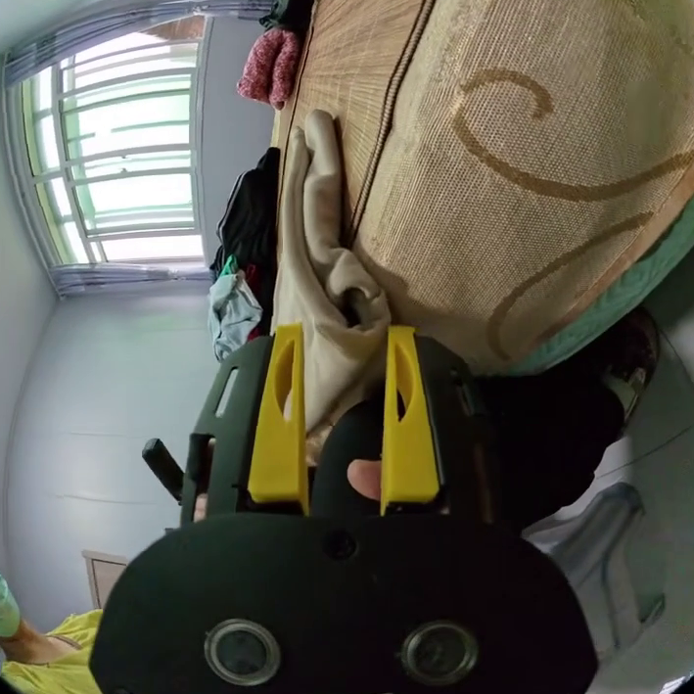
Could you estimate how much farther the surface at (184, 246) is from the camera than the surface at (175, 133)? Tell me briefly.
My estimate is 1.17 m.
The surface at (146, 422): more than 1 m from the lens or not?
yes
Distance, the surface at (146, 422) to the surface at (184, 246)? Tell me briefly.
My estimate is 2.25 m.
